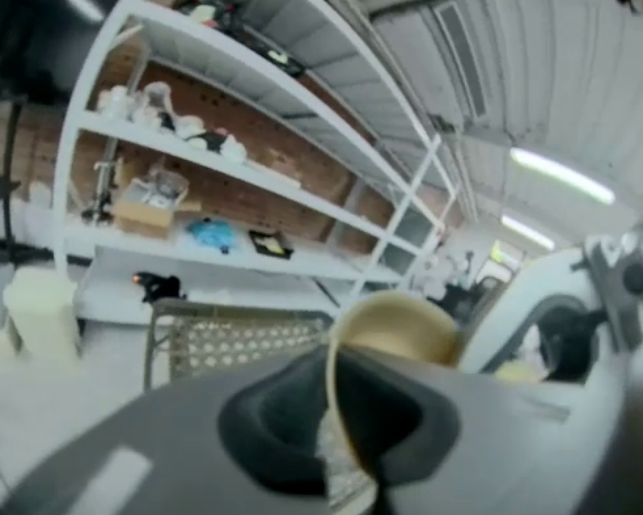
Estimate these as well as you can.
which farther the tan bowl at (397, 321) or the surface at (428, 148)	surface at (428, 148)
the surface at (177, 245) range from camera (centimetres)	71
further back: the surface at (278, 296) or the surface at (238, 185)	surface at (278, 296)
camera-to-surface at (156, 235) distance (centimetres)	65
the surface at (283, 122) to the surface at (250, 163) depth separation (centimetres)	28
est. distance the surface at (238, 185) to the tan bowl at (397, 321) (centimetres)	137
